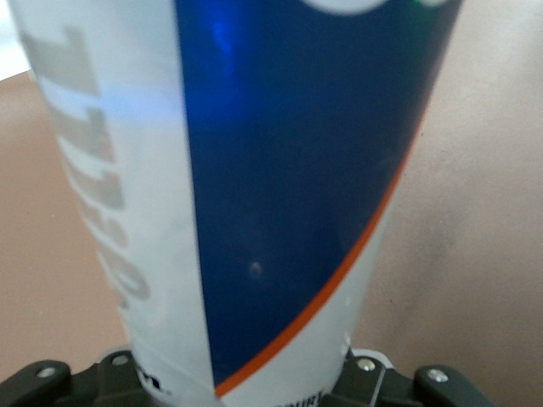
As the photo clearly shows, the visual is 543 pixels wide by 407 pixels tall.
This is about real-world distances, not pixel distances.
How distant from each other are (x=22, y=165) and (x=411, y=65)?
29.1 centimetres

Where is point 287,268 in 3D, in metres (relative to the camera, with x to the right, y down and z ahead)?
(0.003, 0.012, 0.070)

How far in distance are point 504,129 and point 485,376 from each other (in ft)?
0.755

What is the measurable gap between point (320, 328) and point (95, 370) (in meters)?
0.072

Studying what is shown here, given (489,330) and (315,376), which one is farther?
(489,330)

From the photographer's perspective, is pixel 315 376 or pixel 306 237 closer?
pixel 306 237

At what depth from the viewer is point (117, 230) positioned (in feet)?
0.220

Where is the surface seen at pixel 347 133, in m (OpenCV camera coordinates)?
(0.012, -0.011, 0.057)

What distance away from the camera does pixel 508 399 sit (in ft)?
0.544

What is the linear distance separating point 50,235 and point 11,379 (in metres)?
0.138

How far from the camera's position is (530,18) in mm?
522

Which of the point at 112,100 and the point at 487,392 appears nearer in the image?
the point at 112,100

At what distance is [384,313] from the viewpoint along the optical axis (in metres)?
0.195

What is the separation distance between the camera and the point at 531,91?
37.2cm

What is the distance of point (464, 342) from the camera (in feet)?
0.605

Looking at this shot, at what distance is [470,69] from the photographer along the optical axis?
403 millimetres

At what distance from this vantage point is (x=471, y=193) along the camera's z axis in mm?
262

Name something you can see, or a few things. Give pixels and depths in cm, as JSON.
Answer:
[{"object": "can", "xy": [241, 179], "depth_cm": 5.7}]
